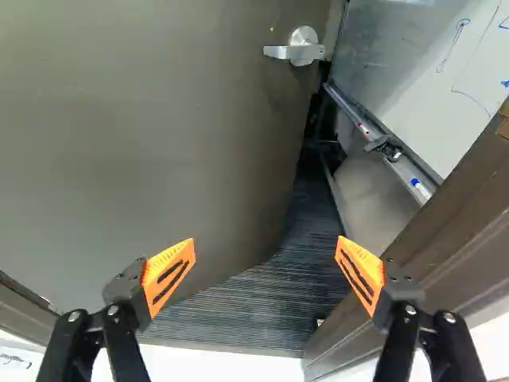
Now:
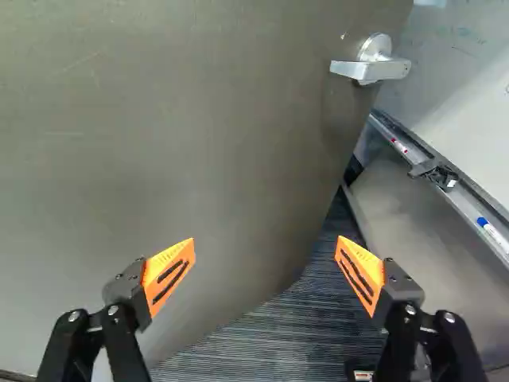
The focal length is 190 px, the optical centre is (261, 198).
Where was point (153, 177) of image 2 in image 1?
[138, 127]
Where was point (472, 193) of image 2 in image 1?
[411, 161]
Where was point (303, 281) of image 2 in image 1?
[279, 252]
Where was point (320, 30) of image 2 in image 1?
[253, 25]
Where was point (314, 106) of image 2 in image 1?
[259, 81]
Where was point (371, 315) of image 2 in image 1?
on the gripper
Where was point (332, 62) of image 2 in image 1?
[264, 47]
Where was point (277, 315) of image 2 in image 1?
[255, 279]
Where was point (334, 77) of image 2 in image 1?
[271, 60]
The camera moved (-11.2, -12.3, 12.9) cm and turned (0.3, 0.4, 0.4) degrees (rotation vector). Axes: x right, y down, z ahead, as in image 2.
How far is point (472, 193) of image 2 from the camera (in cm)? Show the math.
Match in image 1: (411, 161)
Lens distortion: too large to triangulate
Depth by eye ≈ 60.2 cm
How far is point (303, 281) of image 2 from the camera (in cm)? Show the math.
Match in image 1: (279, 252)
Lens distortion: small
Without the rotation = (279, 252) rotated by (-0.3, -0.4, -0.4) degrees = (278, 253)
Shift in y = 253 − 281 = -28 px
Pixels from centre = 253 − 198 = 55 px
Depth = (focal length × move down − pixels from centre × move ahead) / shift = (190 × (-12.3) − 55 × 12.9) / (-28) = (-2337 − 709.5) / (-28) = -3046.5 / (-28) = 108.8 cm
